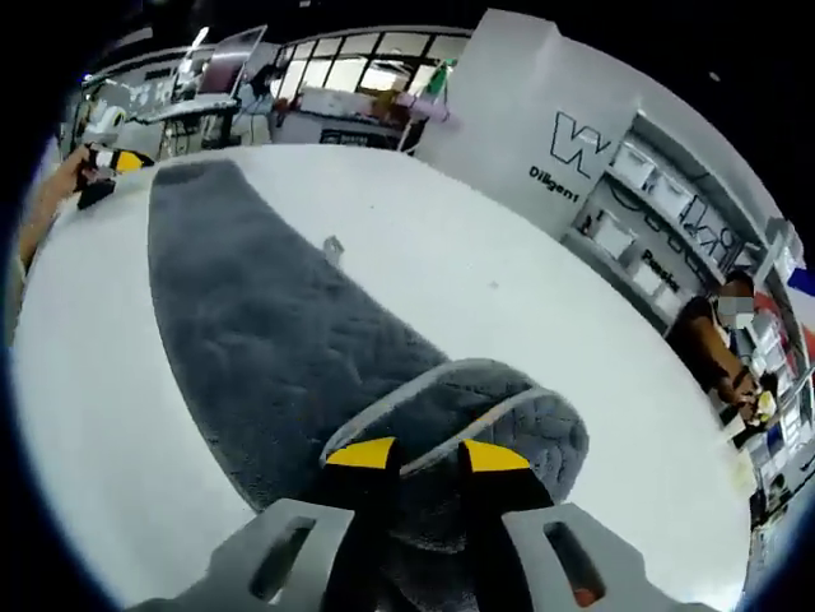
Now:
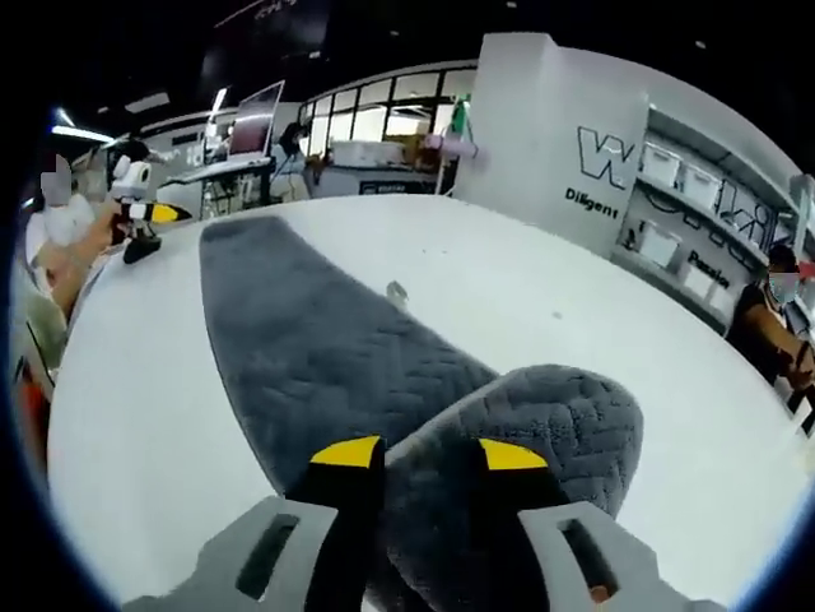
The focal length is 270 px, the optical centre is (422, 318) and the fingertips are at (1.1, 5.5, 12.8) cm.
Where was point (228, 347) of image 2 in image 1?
[167, 294]
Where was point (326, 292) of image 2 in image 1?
[267, 244]
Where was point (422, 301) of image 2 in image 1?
[359, 259]
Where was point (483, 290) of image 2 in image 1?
[422, 253]
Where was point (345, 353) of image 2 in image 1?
[278, 307]
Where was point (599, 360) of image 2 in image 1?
[529, 339]
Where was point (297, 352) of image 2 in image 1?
[233, 302]
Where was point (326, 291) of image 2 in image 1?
[267, 243]
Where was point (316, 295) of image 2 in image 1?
[258, 246]
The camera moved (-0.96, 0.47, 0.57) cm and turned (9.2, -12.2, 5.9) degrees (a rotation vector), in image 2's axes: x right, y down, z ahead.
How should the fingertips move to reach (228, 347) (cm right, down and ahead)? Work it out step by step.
Same point in image 1: (167, 294)
Lens distortion: too large to triangulate
Estimated depth ≈ 18.0 cm
Right of the camera ≈ -16.1 cm
Down from the camera ≈ 2.4 cm
From the fingertips = (right, down, depth) - fingertips = (-16.1, 2.4, 18.0) - (1.1, 5.5, 12.8) = (-17.2, -3.1, 5.2) cm
Between the fingers? no
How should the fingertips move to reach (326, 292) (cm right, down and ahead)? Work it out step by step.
Same point in image 1: (267, 244)
Lens distortion: too large to triangulate
Estimated depth ≈ 26.1 cm
Right of the camera ≈ -9.8 cm
Down from the camera ≈ -2.6 cm
From the fingertips = (right, down, depth) - fingertips = (-9.8, -2.6, 26.1) - (1.1, 5.5, 12.8) = (-10.9, -8.1, 13.3) cm
Between the fingers? no
